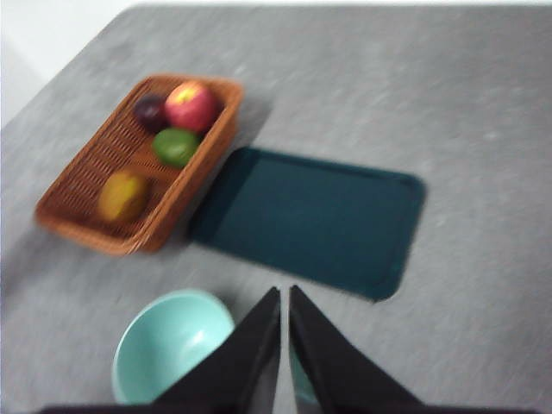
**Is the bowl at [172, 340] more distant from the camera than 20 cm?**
Yes.

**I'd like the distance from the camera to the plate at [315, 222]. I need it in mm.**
458

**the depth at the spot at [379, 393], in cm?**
6.8

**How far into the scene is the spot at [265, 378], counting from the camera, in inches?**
3.4

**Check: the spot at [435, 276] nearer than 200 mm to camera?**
No.

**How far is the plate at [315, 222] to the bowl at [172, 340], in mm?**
202

